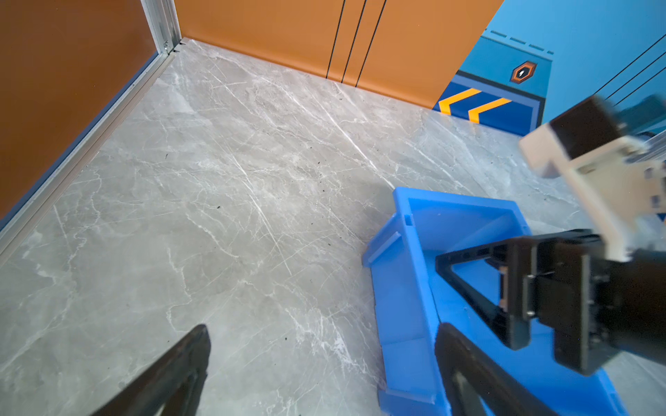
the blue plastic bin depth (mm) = 206
